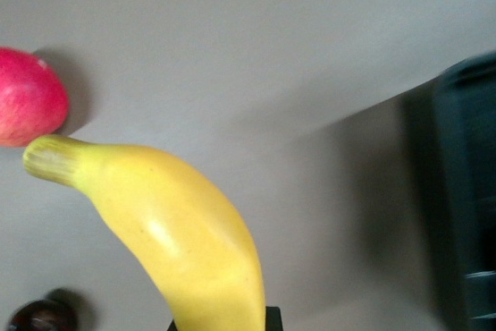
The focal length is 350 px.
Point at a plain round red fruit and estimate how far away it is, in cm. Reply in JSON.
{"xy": [10, 96], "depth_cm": 25.0}
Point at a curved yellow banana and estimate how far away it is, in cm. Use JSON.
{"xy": [180, 248], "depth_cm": 11.7}
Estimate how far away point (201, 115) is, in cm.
30.4
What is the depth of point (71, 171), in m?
0.13
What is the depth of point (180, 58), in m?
0.29
